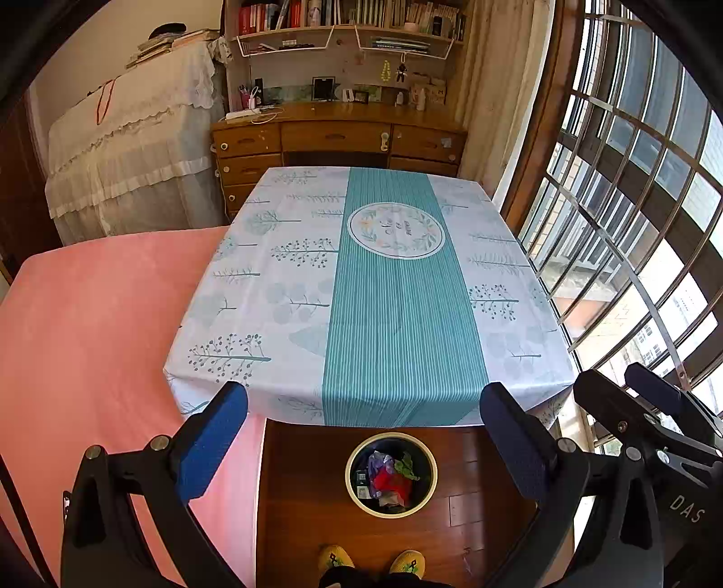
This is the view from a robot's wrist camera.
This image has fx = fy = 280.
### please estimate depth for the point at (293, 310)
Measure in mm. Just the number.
408

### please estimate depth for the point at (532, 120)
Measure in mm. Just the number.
707

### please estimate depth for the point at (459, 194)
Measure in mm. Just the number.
689

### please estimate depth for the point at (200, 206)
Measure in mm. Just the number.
1196

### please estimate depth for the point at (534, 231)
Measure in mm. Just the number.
985

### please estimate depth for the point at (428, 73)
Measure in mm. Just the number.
1103

